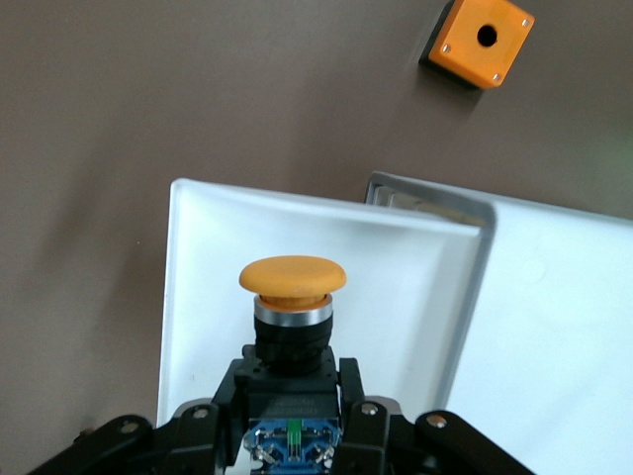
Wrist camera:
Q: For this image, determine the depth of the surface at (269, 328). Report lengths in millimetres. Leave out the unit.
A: 143
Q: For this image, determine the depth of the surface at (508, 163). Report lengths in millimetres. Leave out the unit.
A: 496
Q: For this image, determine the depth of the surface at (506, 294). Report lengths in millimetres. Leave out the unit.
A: 222
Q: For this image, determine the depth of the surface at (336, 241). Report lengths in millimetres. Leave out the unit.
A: 258
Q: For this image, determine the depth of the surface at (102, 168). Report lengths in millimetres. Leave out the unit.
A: 447
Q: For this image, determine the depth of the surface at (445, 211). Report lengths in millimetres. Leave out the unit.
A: 268
